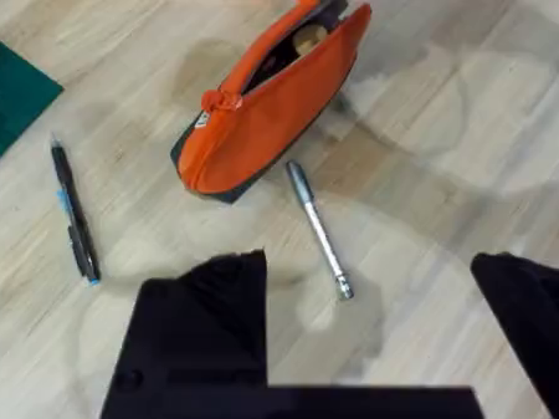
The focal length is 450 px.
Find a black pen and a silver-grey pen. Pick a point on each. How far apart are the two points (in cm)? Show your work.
Black pen: at (70, 203), depth ≈ 40.4 cm
Silver-grey pen: at (297, 174), depth ≈ 43.4 cm
Difference in the image plane ≈ 20.7 cm
Depth difference = 43.4 - 40.4 = 3.0 cm
Distance = √(difference in the image plane² + depth difference²) = √(20.7² + 3.0²) = 20.9 cm
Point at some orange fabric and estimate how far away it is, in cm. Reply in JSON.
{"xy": [259, 119], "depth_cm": 36.1}
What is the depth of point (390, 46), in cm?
48.2
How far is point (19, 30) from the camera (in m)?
0.435
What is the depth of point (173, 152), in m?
0.425
